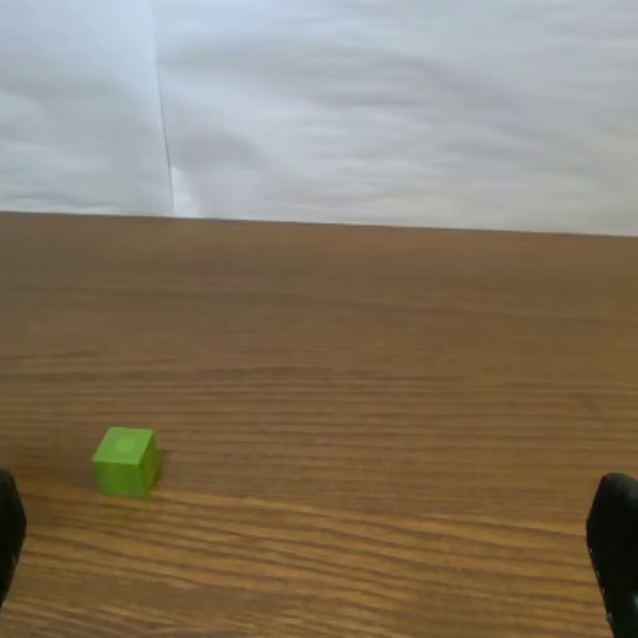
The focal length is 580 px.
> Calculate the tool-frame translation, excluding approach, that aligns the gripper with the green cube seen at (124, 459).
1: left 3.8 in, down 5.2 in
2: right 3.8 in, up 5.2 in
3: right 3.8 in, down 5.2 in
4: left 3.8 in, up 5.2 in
1
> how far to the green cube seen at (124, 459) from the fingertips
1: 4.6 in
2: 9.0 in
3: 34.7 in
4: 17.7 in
2
